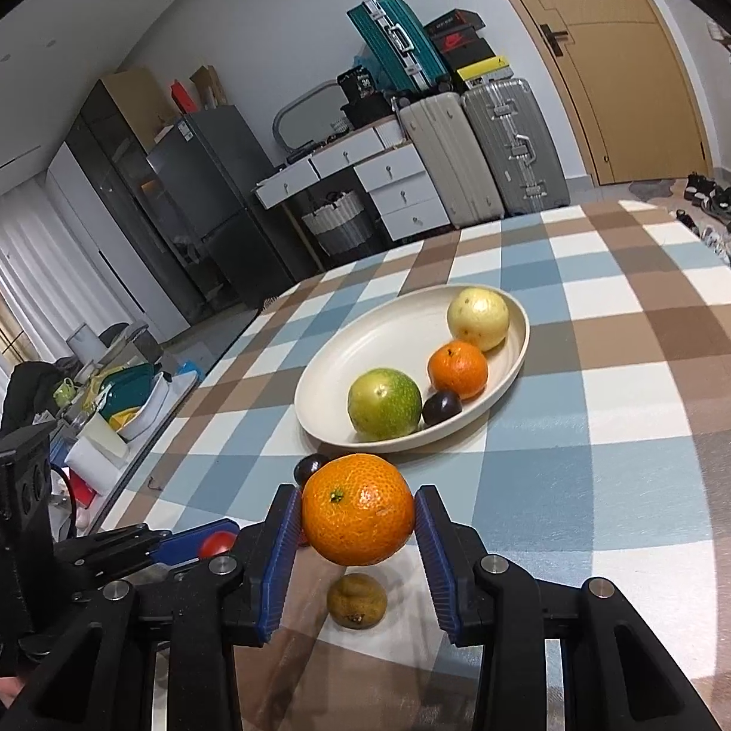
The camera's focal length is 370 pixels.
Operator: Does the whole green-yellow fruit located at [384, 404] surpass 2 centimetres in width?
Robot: yep
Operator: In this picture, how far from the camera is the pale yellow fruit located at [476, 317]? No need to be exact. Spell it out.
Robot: twenty-seven centimetres
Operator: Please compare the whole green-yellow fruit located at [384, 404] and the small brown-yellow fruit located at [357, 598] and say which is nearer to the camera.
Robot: the small brown-yellow fruit
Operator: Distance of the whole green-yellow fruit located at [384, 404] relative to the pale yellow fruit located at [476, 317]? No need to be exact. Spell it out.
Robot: eleven centimetres
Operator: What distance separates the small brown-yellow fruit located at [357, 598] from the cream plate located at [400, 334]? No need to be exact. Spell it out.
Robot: twenty-nine centimetres
